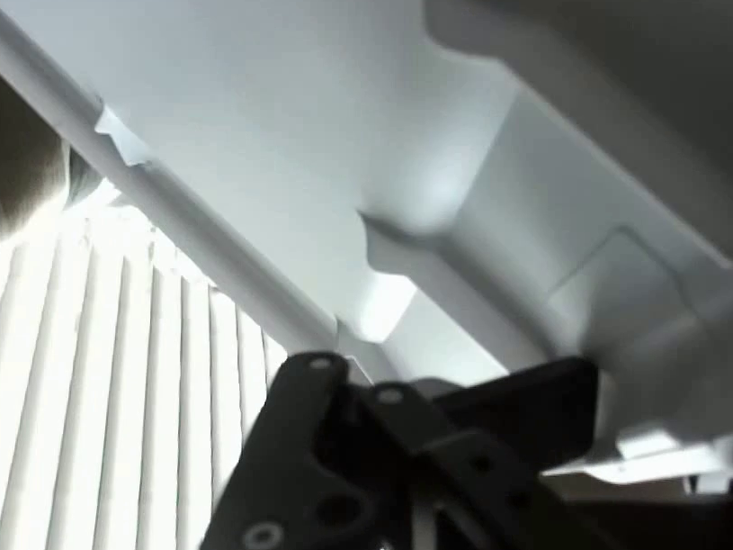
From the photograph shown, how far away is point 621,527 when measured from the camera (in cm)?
7.4

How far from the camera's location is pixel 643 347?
12.3 cm

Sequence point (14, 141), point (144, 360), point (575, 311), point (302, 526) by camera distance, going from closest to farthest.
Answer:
point (302, 526) < point (575, 311) < point (14, 141) < point (144, 360)

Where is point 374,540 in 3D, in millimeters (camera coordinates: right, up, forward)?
(1, -35, 89)

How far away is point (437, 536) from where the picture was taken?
9.8 centimetres

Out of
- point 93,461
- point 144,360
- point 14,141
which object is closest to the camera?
point 14,141

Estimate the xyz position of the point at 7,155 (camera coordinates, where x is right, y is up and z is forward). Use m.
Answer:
(-0.295, 0.100, 0.593)

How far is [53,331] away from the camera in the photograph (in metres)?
0.813

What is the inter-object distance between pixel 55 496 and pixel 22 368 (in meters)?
0.153

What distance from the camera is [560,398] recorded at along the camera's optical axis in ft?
0.393

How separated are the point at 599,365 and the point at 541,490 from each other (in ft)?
0.182

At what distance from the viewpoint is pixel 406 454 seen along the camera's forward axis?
101mm

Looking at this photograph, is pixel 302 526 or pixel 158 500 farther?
pixel 158 500

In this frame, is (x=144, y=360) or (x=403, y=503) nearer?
(x=403, y=503)

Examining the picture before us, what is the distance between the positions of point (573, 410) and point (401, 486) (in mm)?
30

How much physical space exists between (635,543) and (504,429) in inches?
1.84

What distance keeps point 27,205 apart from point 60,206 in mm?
52

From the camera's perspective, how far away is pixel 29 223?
2.022 ft

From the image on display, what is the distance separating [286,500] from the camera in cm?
9.3

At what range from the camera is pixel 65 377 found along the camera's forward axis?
0.783 metres

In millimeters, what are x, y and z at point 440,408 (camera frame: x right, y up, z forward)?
(13, -23, 115)

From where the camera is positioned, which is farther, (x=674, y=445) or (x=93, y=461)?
(x=93, y=461)

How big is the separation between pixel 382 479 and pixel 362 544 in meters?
0.015
